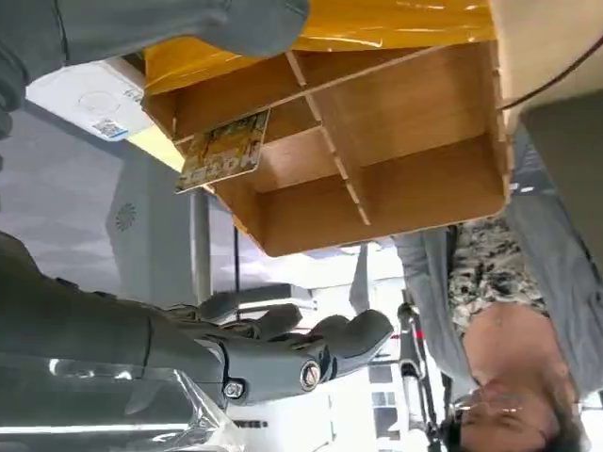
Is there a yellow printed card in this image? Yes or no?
yes
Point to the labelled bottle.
labelled bottle not found
